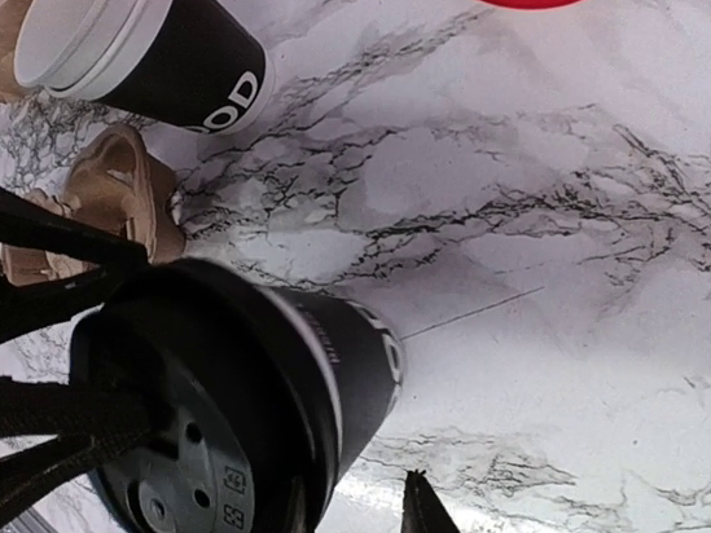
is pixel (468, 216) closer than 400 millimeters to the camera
yes

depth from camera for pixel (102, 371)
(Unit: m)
0.102 meters

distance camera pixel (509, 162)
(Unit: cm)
18.7 centimeters

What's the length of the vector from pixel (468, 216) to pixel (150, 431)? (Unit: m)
0.153 meters

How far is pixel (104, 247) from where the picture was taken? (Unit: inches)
4.8 inches

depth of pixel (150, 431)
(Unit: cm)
9.3 centimeters

